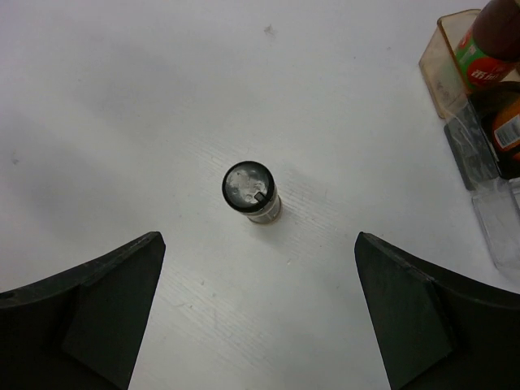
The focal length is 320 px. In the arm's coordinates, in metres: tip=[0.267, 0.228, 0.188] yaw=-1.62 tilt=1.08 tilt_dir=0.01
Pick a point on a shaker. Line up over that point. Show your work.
Shaker: pixel (250, 191)
Where the gripper would land: (283, 253)
Gap right in the image ≈ -0.017 m
Gap up in the image ≈ 0.041 m
Image right, in the arm's axes = (cos(yaw), sin(yaw)) = (cos(-1.62), sin(-1.62)) = (-0.049, -0.999)
Image up, in the arm's axes = (-sin(yaw), cos(yaw)) = (0.999, -0.049)
Move = gap right × image right + gap up × image up = -0.017 × (-0.049, -0.999) + 0.041 × (0.999, -0.049) = (0.042, 0.015) m
Goal = tip + move = (0.267, 0.228) + (0.042, 0.015) = (0.309, 0.243) m
Distance to move = √(0.042² + 0.015²) = 0.045 m
Already lined up (within 0.02 m)? 0.045 ≥ 0.02, so no
